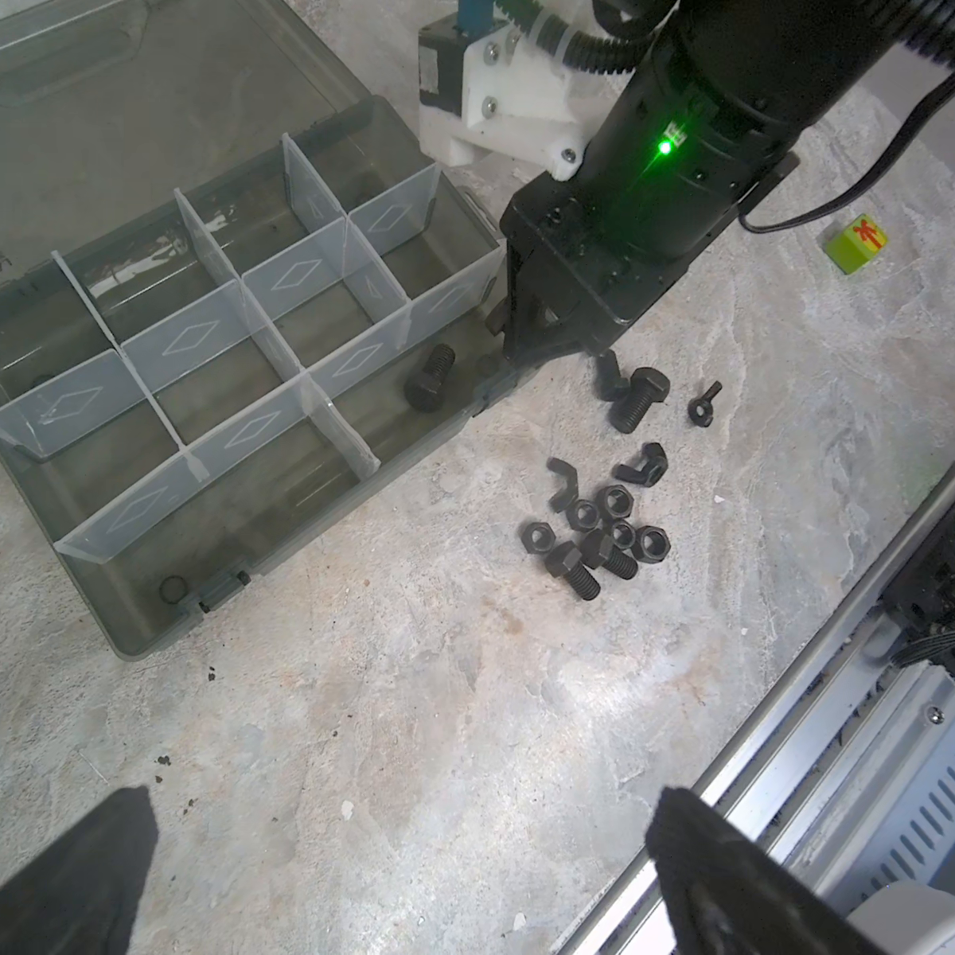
Would nudging the screw near (649, 383) rightward in the camera's view give it more room from the translucent divider near (394, 216)?
yes

If I drag the screw near (649, 383) straight toward the translucent divider near (394, 216), which way does it move in the image, left or right?
left

